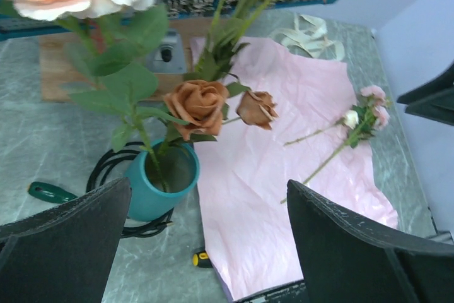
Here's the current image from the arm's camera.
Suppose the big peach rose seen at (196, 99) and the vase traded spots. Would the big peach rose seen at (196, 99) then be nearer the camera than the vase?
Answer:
no
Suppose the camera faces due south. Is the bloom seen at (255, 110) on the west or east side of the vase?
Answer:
west
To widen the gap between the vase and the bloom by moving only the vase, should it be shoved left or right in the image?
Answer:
left
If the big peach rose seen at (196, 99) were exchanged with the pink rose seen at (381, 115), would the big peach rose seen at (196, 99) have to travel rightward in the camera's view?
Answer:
yes
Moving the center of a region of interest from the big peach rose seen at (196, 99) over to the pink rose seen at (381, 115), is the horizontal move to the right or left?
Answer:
right
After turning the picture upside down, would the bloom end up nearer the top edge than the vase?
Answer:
no
